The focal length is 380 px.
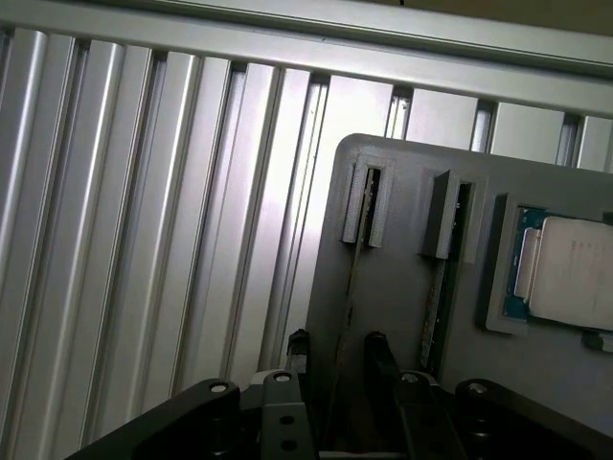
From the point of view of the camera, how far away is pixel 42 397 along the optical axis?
181 millimetres

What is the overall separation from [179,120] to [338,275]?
10.7 centimetres

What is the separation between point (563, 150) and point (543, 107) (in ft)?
0.07

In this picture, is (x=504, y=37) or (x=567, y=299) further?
(x=504, y=37)

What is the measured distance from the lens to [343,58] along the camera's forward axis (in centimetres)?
17.9

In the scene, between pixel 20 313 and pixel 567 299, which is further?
pixel 20 313

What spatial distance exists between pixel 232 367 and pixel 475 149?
0.503 ft

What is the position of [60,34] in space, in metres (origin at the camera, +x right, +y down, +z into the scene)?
(-0.124, -0.101, 0.189)

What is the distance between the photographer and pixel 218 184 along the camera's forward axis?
182 mm

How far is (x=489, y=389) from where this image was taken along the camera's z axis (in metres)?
0.10

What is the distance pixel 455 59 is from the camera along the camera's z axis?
0.18 meters

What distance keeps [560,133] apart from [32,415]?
0.28m

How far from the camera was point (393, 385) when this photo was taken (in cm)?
10.4

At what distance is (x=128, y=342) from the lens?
0.590 feet

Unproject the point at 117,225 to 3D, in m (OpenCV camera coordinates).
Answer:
(-0.092, -0.004, 0.182)

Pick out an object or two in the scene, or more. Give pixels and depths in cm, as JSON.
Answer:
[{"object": "grey holder", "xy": [402, 288], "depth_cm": 16.8}]

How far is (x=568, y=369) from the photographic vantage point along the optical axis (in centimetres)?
16.2
